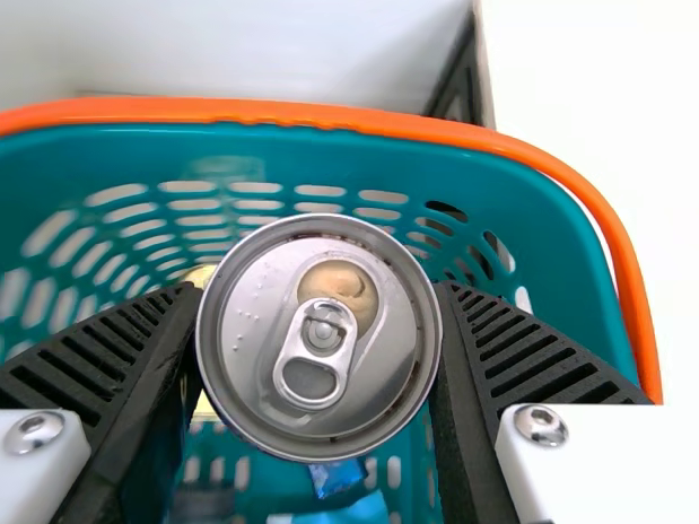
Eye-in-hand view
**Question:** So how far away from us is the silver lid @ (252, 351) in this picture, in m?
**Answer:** 0.101 meters

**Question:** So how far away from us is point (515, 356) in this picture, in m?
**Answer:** 0.090 meters

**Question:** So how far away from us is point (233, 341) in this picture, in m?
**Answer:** 0.101 meters

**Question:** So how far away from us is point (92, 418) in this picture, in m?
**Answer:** 0.077 meters

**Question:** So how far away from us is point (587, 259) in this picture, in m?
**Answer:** 0.173 meters

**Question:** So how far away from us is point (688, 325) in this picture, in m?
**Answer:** 0.235 meters

